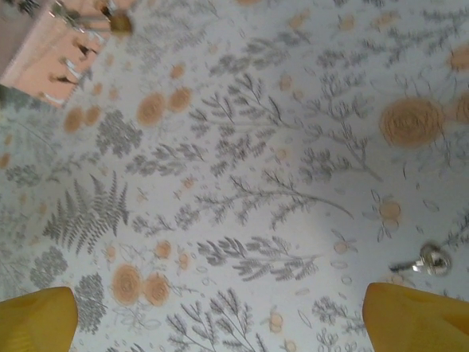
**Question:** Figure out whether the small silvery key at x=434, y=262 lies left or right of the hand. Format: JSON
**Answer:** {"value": "right"}

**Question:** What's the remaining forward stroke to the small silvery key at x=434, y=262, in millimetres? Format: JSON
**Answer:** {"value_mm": 85}

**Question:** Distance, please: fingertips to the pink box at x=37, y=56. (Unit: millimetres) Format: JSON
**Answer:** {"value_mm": 431}

